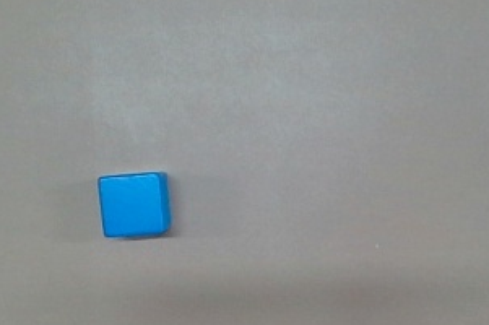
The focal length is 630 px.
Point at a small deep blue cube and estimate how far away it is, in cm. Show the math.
Location: (135, 199)
Endpoints: (101, 208), (168, 202)
Size in pixels = sqrt((168 - 101)**2 + (208 - 202)**2) = 67 px
Real size ~ 5.4 cm
Depth = focal length * real size / size in pixels = 630 * 5.4 / 67 = 50.8 cm
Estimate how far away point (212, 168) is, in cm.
55.2
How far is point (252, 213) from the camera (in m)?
0.56
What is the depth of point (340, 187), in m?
0.55
